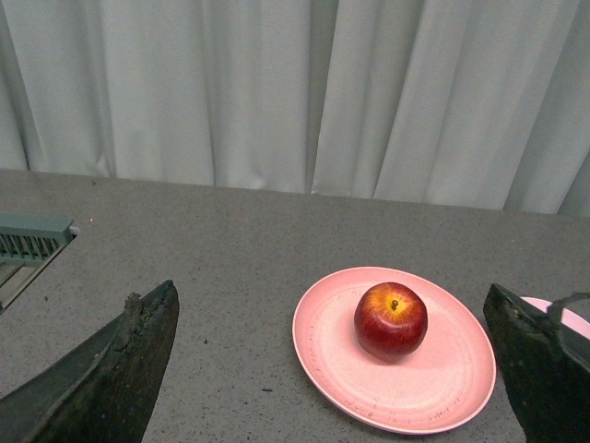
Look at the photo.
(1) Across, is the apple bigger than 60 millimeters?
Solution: Yes.
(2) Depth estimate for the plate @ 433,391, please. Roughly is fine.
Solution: I'd say 387 millimeters.
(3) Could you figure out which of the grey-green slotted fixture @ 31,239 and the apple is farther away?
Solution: The grey-green slotted fixture, by depth.
